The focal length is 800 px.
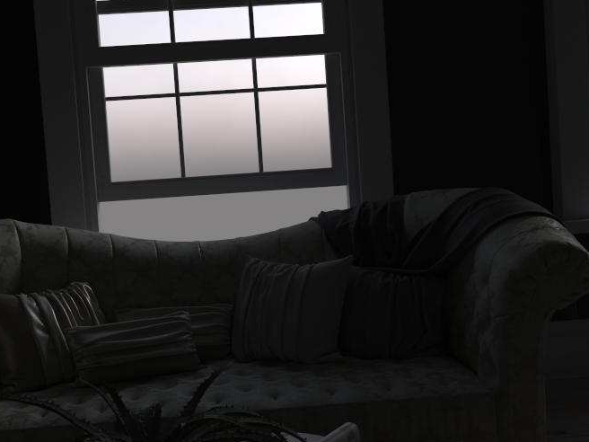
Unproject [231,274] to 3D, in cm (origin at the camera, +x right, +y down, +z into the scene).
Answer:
(-30, 25, 374)

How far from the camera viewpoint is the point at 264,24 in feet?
14.1

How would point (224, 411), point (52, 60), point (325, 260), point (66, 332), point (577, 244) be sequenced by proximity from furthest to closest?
point (52, 60)
point (325, 260)
point (66, 332)
point (577, 244)
point (224, 411)

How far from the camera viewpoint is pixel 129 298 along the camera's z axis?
3.66m

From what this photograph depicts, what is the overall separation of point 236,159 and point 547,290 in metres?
2.04

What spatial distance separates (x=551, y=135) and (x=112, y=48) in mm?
2463

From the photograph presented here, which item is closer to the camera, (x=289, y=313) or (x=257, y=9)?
(x=289, y=313)

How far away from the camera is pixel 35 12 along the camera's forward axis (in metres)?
4.15

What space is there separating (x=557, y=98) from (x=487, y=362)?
6.54 ft

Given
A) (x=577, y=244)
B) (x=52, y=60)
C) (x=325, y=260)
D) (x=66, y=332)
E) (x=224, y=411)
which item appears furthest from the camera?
(x=52, y=60)

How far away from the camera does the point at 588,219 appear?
431 centimetres

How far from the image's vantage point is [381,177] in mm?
4327

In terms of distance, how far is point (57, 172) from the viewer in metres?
4.19

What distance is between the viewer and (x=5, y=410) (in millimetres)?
2900

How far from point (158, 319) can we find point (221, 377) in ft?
1.31

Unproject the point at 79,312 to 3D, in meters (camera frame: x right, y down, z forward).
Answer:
(-0.93, 0.40, 3.44)

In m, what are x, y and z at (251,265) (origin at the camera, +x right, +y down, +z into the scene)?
(-0.19, 0.20, 3.61)

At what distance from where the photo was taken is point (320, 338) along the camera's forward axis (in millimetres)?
3339

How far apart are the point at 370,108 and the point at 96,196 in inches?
60.9

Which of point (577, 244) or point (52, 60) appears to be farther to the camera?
point (52, 60)

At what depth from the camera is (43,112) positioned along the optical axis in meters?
4.17

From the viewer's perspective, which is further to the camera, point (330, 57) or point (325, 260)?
point (330, 57)

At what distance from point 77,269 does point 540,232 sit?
2040 mm
